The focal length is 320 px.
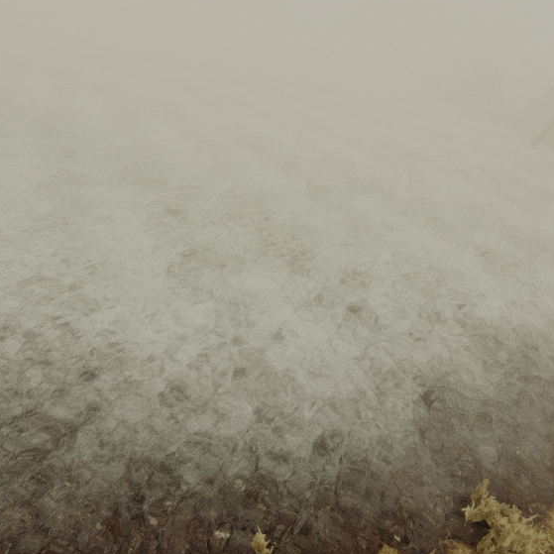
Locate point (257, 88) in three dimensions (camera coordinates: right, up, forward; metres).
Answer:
(-1.52, 14.51, 24.63)

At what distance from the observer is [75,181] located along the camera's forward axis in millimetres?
8919

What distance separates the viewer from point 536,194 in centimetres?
1211

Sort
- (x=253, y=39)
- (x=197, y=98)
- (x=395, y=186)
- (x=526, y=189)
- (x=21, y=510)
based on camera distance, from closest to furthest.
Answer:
(x=21, y=510)
(x=395, y=186)
(x=526, y=189)
(x=197, y=98)
(x=253, y=39)

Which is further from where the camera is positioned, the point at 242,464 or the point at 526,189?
the point at 526,189

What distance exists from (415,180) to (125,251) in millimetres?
10450

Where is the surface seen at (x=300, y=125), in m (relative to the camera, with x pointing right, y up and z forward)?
(1.26, 8.01, 16.87)

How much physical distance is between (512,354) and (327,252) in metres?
4.06

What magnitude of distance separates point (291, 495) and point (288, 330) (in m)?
2.47

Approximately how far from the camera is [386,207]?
988cm

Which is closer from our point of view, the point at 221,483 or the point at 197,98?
the point at 221,483

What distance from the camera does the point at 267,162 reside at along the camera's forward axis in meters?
11.9

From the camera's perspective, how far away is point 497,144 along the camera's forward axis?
17915 millimetres

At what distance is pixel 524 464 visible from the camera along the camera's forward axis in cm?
395

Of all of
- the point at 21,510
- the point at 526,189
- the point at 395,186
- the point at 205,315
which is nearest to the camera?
the point at 21,510

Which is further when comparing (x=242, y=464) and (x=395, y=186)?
(x=395, y=186)

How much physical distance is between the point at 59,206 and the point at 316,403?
7.63 meters

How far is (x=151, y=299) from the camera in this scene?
5675mm

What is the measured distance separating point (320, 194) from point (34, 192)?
310 inches

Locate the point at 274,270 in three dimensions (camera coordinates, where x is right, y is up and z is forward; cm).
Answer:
(-6, 14, 677)

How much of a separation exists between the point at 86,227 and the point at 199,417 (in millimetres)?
5469

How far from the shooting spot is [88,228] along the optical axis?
7.22 m
